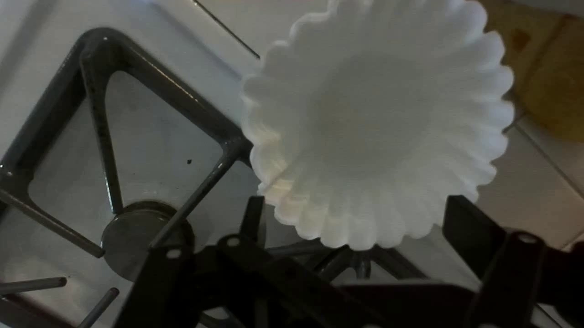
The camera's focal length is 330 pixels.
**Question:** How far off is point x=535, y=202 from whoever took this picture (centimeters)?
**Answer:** approximately 25.9 centimeters

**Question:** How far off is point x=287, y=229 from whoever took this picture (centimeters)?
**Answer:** approximately 28.4 centimeters

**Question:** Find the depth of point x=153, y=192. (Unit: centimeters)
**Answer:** approximately 28.2 centimeters

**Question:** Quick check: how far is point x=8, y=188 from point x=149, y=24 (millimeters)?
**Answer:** approximately 147 millimeters

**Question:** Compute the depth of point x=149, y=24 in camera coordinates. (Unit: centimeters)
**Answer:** approximately 21.2 centimeters

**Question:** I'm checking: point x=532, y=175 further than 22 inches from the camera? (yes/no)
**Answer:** no

